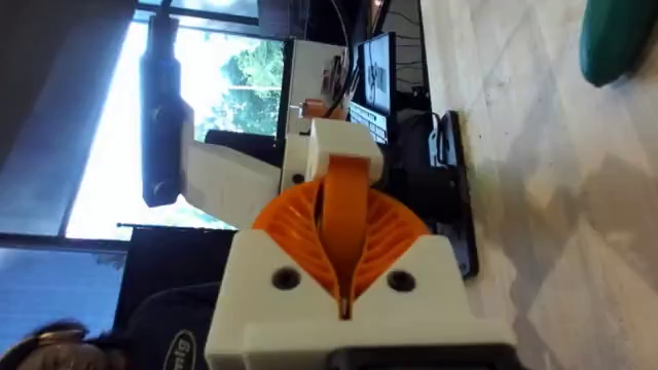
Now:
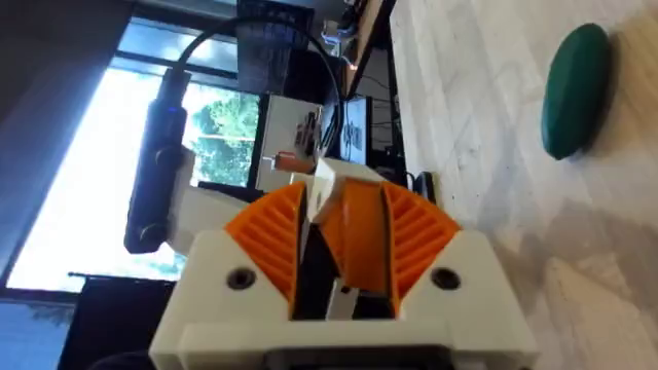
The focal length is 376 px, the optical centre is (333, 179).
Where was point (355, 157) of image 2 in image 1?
[380, 100]
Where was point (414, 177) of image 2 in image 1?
[440, 117]
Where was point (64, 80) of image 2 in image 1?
[91, 37]
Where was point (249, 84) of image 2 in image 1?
[271, 30]
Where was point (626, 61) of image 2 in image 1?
out of view
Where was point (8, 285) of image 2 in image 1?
[67, 235]
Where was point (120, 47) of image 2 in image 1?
[141, 0]
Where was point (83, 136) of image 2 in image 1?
[116, 93]
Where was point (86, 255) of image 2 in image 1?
[132, 207]
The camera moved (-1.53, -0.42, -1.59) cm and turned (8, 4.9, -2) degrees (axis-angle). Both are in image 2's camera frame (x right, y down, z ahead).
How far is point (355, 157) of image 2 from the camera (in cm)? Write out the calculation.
Match in image 1: (380, 100)
Lens distortion: small
With the camera's turn undone = (380, 100) rotated by (-8, -4.9, 2) degrees = (349, 155)
Parallax in x = 349 − 355 = -6 px, too small to triangulate
Depth ≈ 82.0 cm
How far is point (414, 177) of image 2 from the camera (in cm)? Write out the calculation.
Match in image 1: (440, 117)
Lens distortion: small
With the camera's turn undone = (440, 117) rotated by (-8, -4.9, 2) degrees = (406, 174)
Parallax in x = 406 − 414 = -8 px, too small to triangulate
Depth ≈ 53.1 cm
